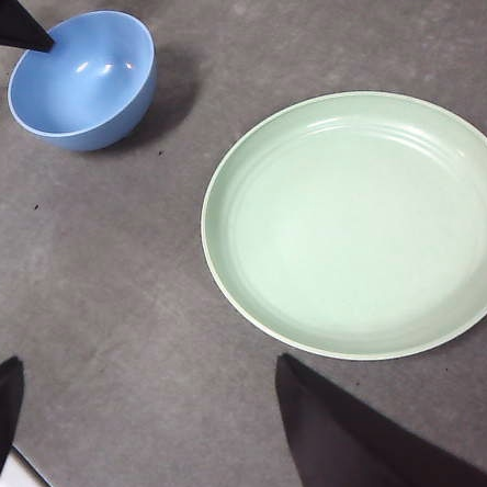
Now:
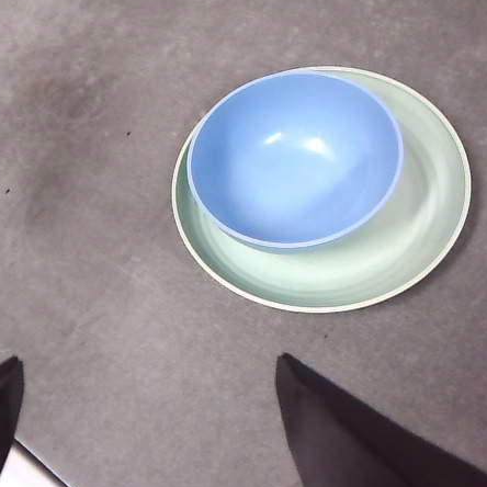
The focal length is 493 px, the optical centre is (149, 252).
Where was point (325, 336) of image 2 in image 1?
[357, 383]
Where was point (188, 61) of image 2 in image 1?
[225, 80]
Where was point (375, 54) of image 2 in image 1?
[426, 78]
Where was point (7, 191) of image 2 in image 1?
[35, 207]
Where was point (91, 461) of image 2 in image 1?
out of view
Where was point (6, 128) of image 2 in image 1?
[37, 143]
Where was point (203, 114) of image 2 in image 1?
[239, 137]
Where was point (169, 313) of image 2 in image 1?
[192, 345]
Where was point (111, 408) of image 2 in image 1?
[128, 441]
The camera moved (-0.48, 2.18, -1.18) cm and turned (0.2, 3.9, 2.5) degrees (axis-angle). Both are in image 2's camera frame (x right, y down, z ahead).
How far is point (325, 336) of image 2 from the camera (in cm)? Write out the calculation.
In image 1: (357, 383)
Lens distortion: small
Corrected for the turn = (357, 383) rotated by (-0.2, -3.9, -2.5) degrees = (324, 373)
Shift in y = 373 - 336 = 37 px
Pixels from centre = 373 - 252 = 121 px
Depth = (focal length × move down - pixels from centre × move ahead) / shift = (493 × 2.18 - 121 × (-1.18)) / 37 = (1074.74 - (-142.78)) / 37 = 1217.52 / 37 = 32.9 cm
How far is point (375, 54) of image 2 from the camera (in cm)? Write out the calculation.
In image 1: (426, 78)
Lens distortion: small
Corrected for the turn = (426, 78) rotated by (-0.2, -3.9, -2.5) degrees = (376, 75)
Shift in y = 75 - 54 = 21 px
Pixels from centre = 75 - 252 = -177 px
Depth = (focal length × move down - pixels from centre × move ahead) / shift = (493 × 2.18 - (-177) × (-1.18)) / 21 = (1074.74 - 208.86) / 21 = 865.88 / 21 = 41.2 cm
